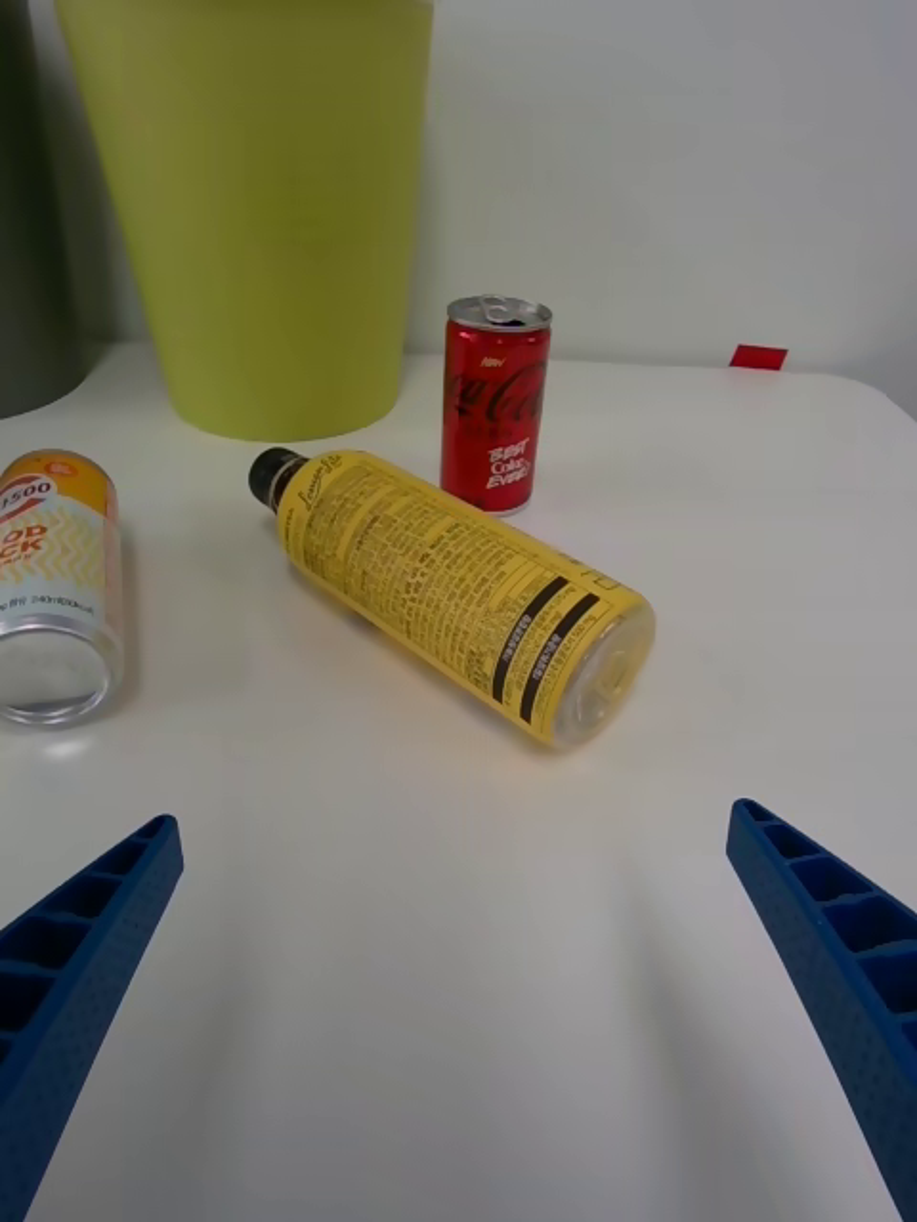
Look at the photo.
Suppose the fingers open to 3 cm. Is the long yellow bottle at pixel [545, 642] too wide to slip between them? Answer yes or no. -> Yes
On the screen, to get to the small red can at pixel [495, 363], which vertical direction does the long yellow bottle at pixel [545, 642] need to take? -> Up
